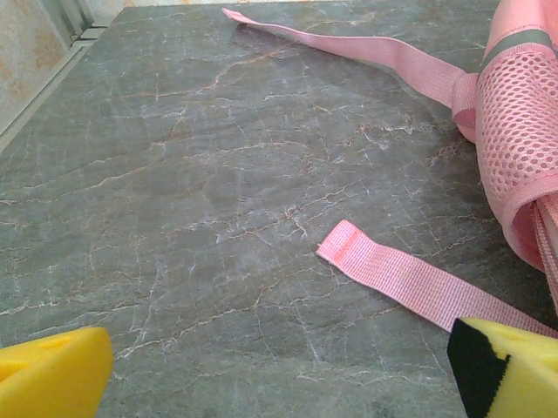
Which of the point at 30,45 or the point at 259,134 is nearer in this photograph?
the point at 259,134

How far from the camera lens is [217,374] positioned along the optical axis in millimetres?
151

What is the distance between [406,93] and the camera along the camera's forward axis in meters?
0.264

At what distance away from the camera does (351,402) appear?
0.140m

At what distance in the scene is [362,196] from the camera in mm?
206

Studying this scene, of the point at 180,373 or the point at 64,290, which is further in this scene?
the point at 64,290

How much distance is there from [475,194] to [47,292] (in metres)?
0.247

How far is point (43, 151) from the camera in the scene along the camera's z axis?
0.837 feet

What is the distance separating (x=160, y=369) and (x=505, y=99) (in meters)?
0.194

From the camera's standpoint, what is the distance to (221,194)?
0.215 meters

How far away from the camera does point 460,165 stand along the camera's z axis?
21.5 centimetres

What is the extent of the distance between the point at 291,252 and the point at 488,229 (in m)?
0.108

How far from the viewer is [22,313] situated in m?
0.176

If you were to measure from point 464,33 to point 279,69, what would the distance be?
176mm

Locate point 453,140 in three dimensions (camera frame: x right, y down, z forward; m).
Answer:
(0.120, -0.047, 0.229)

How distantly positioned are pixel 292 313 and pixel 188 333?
0.050 m

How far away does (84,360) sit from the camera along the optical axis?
0.082 m

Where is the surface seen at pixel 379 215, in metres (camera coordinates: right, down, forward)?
(0.060, 0.003, 0.196)

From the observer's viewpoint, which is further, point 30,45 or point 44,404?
point 30,45

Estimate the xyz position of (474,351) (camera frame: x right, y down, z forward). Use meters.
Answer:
(0.048, 0.034, 0.082)

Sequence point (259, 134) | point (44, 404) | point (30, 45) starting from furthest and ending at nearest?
point (30, 45)
point (259, 134)
point (44, 404)

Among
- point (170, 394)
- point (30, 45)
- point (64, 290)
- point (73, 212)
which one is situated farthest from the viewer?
point (30, 45)

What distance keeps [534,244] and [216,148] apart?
189mm
